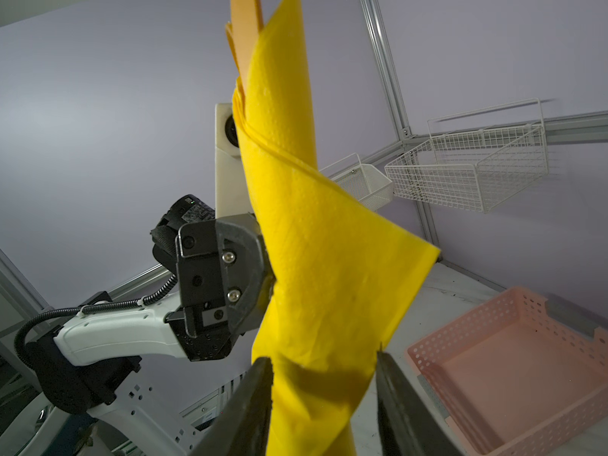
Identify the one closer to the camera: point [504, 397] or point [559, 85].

Point [559, 85].

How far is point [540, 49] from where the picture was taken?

Close to 37.1 centimeters.

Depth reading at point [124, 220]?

Approximately 65.2 centimeters.

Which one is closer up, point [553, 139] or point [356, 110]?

Point [553, 139] is the nearer one.

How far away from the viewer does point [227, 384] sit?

I'd estimate 80.9 centimeters.

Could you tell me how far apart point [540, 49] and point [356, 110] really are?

My estimate is 41.9 centimeters.

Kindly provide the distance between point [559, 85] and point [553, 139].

Roughly 7.7 centimeters in a straight line.

